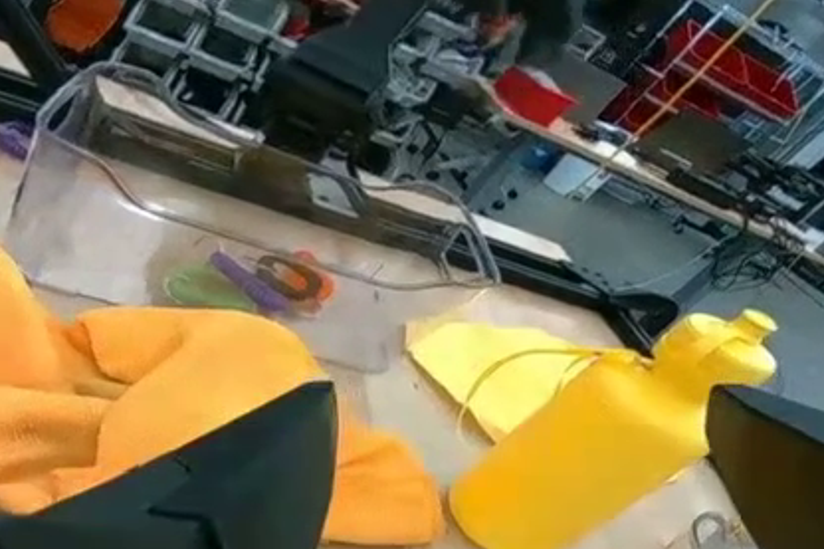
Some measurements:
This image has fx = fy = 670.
Operator: Which way along the left-right axis of the frame is the orange cloth at [34, 403] from the hand?
Robot: Left.
Operator: which direction does the orange cloth at [34, 403] need to be dragged to reach the yellow bottle, right or left?
Robot: Right.
